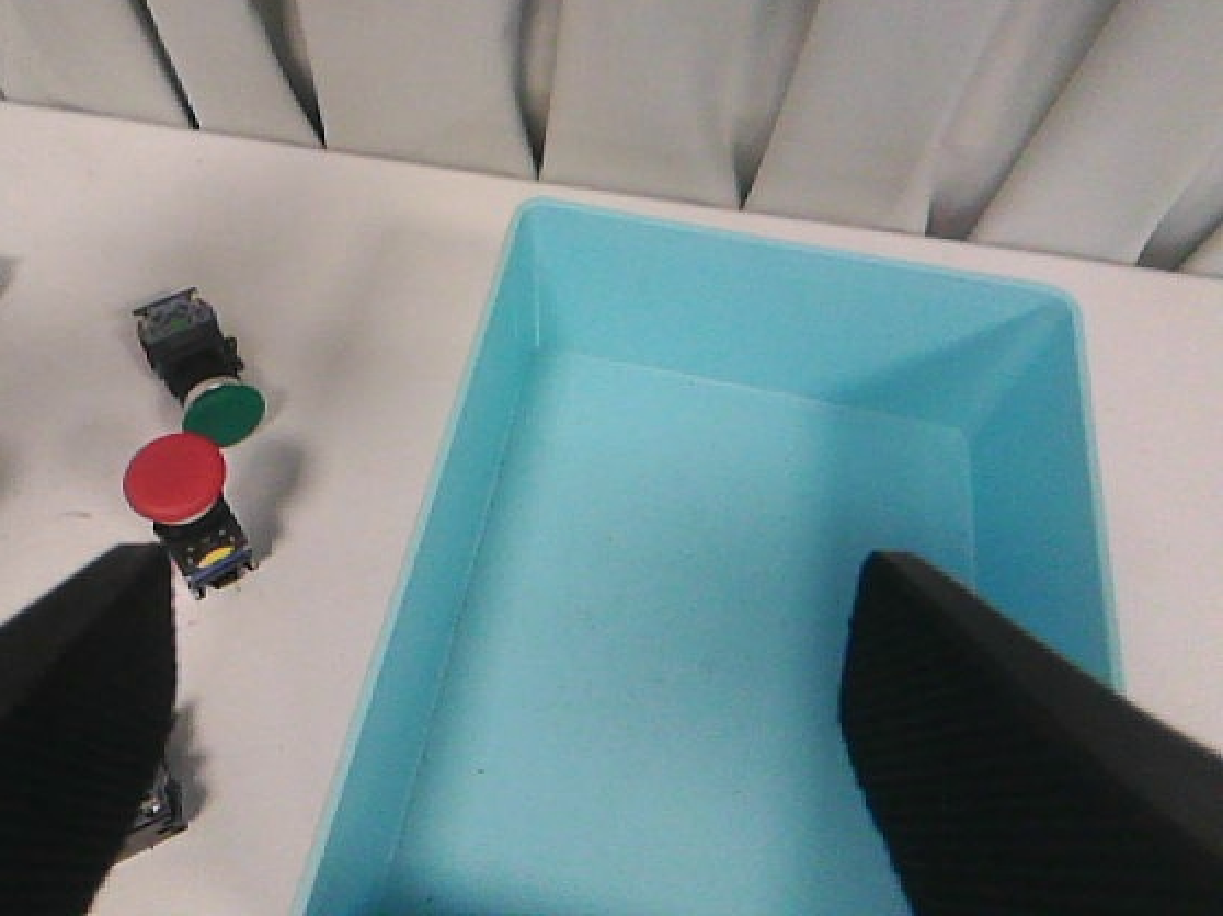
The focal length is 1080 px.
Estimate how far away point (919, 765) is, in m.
0.10
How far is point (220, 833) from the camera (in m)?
0.42
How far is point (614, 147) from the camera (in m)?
0.58
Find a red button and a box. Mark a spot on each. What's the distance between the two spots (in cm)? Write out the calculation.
Red button: pixel (174, 483), depth ~ 41.9 cm
Box: pixel (704, 417), depth ~ 52.4 cm
Difference in the image plane ~ 22.5 cm
Depth difference = 52.4 - 41.9 = 10.5 cm
Straight-line distance = sqrt(difference in the image plane**2 + depth difference**2) = sqrt(22.5**2 + 10.5**2) = 24.8 cm
